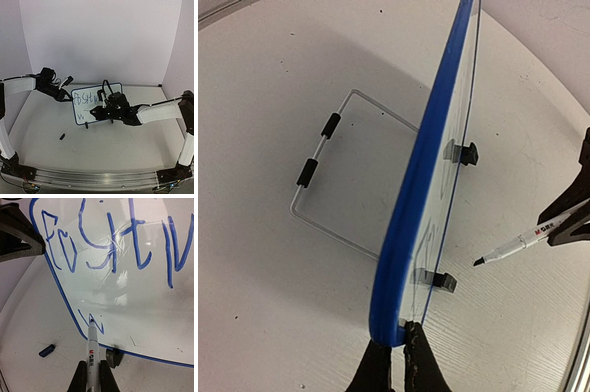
1. Is the marker at (522, 242) within 1.9 in of the gripper's line of approach? Write 1 for yes and 0 for no.
0
2. Robot self-check: advance 5.1 in in gripper direction; still short of the marker at (522, 242)? Write 1 for yes and 0 for no.
0
